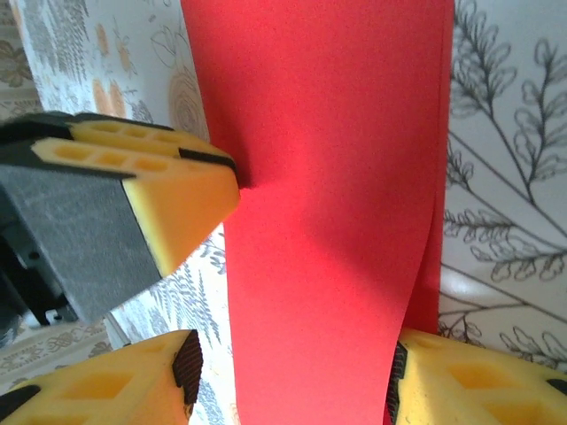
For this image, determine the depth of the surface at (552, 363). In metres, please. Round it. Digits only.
0.07
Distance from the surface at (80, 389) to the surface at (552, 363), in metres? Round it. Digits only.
0.09
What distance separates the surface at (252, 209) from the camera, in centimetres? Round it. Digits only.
13
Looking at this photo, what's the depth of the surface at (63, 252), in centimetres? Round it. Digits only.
10
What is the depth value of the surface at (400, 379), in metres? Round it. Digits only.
0.08
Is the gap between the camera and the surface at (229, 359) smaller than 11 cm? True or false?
false
